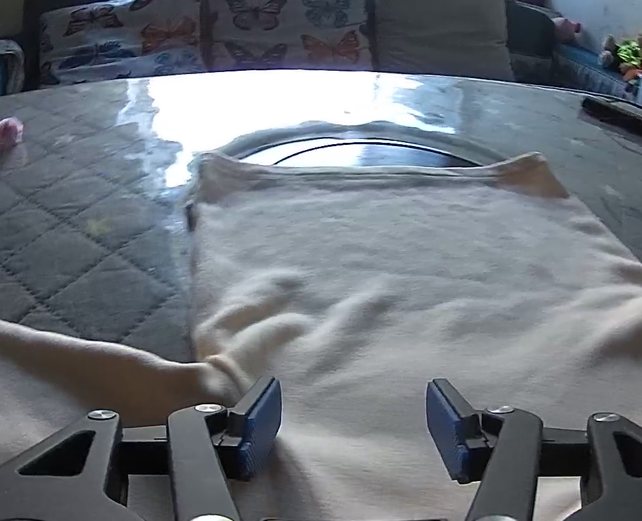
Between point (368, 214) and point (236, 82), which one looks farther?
point (236, 82)

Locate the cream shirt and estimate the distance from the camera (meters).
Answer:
[402,283], 0.263 meters

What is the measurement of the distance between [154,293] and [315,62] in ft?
5.348

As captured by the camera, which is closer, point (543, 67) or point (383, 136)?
point (383, 136)

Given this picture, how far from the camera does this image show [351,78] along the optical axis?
0.576m

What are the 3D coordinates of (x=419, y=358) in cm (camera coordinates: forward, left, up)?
(21.6, -4.4, -4.4)

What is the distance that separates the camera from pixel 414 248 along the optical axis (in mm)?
291

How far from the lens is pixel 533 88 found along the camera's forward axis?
2.160 ft

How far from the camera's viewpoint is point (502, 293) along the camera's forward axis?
0.860 feet

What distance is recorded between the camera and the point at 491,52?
183.0cm

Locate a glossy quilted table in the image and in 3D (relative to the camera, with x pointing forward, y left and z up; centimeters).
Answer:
(41, 228), at (28.0, 18.2, 2.1)

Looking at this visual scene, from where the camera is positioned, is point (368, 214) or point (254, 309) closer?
point (254, 309)

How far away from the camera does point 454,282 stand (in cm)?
26.6

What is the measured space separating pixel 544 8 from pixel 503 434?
2.733m

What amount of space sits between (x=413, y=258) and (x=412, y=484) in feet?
0.493

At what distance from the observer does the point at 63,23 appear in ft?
4.684

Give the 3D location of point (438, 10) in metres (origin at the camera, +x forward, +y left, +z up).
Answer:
(1.744, -0.455, 1.011)

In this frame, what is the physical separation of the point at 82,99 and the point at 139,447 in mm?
502

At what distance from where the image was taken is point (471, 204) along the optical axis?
344 millimetres
